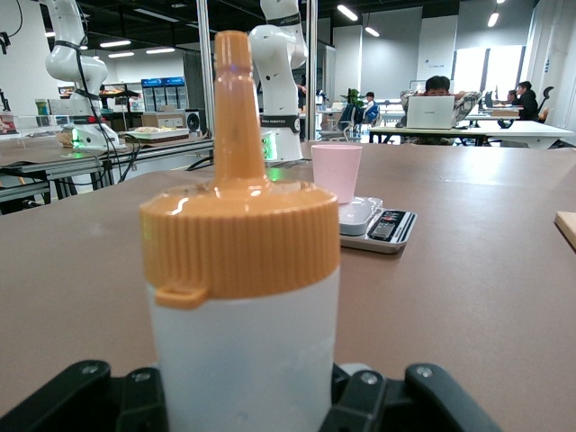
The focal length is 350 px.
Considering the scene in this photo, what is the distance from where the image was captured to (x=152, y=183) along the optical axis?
2.788 feet

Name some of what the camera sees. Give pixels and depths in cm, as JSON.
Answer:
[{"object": "scale", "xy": [376, 224], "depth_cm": 48.9}, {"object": "sauce", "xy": [241, 297], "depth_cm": 7.7}, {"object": "pink cup", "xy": [337, 173], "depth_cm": 50.3}]

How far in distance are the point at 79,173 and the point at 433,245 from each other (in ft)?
4.502

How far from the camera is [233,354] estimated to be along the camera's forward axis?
0.264 feet

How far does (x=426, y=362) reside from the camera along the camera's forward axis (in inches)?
10.06

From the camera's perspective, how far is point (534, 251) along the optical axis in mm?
446

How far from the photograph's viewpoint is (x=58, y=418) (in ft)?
0.274

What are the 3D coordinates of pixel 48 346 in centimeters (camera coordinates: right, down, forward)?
(-19.4, 10.4, 27.6)

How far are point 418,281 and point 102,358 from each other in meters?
0.305

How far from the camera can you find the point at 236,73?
0.088 meters

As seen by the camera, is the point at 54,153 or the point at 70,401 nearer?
the point at 70,401

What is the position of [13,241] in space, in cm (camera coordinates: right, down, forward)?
(-39.8, 3.5, 49.5)

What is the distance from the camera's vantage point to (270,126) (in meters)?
1.073

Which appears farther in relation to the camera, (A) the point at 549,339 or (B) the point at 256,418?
(A) the point at 549,339

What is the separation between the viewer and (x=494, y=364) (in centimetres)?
25.4

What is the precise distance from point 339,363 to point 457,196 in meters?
0.572

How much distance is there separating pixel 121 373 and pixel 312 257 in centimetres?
23.0

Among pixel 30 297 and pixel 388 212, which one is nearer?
pixel 30 297
